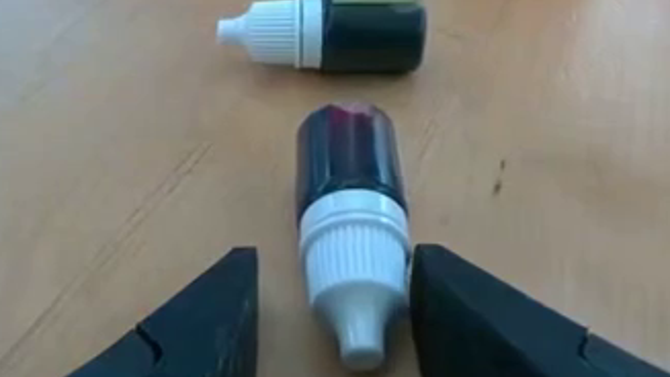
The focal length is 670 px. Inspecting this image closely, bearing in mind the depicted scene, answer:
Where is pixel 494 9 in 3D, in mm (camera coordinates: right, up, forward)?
(46, 53, 199)

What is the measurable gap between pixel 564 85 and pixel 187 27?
100 mm

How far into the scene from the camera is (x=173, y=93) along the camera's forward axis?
0.157m

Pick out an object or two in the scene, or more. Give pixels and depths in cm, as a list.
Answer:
- white cap [355, 271]: 9.7 cm

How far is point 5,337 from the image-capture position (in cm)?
10.2

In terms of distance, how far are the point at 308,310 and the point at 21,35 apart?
120mm

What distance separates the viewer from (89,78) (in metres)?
0.159

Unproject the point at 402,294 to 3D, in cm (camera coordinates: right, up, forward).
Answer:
(0.9, -1.5, 9.9)

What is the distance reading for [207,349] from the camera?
0.069 metres

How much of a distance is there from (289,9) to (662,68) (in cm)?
9.7

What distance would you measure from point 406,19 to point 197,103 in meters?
0.053

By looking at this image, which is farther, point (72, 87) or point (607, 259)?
point (72, 87)

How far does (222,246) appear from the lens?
12.0cm

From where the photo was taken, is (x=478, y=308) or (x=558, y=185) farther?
(x=558, y=185)

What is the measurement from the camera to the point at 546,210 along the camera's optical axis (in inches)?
5.31

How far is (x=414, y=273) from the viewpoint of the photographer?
4.08 inches

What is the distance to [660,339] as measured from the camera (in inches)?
4.47

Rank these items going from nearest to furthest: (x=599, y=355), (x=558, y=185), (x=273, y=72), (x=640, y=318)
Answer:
(x=599, y=355) → (x=640, y=318) → (x=558, y=185) → (x=273, y=72)
